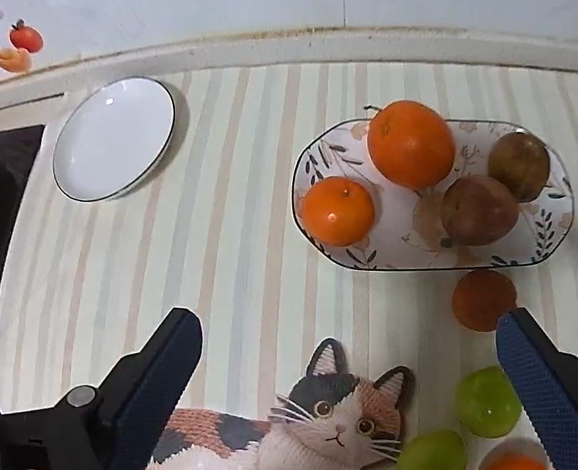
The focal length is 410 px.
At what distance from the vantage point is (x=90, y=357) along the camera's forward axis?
1.221 ft

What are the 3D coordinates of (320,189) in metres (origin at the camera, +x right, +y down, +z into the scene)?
(0.026, -0.037, 0.334)

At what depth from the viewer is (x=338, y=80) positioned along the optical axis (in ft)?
1.455

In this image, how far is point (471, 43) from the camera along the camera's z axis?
0.398 m

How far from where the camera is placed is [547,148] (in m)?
0.338

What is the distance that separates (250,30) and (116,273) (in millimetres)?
313

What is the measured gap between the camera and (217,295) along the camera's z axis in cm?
37.6

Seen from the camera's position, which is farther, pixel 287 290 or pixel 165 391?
pixel 287 290

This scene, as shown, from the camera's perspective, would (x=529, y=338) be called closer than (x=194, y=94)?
Yes

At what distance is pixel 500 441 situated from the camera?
0.283 meters

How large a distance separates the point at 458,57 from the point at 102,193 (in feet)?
1.471

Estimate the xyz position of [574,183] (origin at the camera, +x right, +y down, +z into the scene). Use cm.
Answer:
(30.1, -4.9, 35.0)

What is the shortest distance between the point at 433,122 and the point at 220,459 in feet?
1.149

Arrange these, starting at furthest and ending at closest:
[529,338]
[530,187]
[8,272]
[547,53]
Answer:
[8,272] > [547,53] > [530,187] > [529,338]

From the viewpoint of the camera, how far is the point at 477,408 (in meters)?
0.261

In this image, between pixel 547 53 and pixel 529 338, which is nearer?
pixel 529 338

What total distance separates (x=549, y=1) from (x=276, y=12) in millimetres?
314

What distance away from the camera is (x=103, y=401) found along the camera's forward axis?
0.252 feet

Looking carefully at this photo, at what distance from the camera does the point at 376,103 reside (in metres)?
0.424

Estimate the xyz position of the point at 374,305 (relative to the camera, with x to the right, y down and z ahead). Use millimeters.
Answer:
(74, 63, 349)

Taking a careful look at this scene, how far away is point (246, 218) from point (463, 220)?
0.672 feet

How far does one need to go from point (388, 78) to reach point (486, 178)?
0.196 metres

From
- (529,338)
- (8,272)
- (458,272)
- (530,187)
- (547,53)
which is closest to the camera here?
(529,338)
